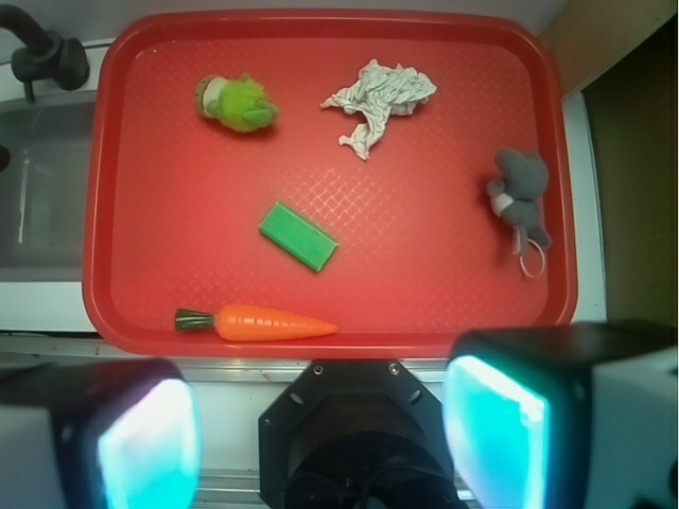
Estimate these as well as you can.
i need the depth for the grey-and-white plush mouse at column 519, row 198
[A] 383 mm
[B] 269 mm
B
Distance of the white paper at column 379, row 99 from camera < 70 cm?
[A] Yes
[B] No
A
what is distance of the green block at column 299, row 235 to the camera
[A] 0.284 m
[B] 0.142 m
A
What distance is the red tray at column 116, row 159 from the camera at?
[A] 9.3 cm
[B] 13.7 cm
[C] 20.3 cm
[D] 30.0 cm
D
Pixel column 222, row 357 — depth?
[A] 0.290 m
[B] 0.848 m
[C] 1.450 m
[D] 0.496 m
A
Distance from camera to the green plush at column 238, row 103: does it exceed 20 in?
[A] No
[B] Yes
A
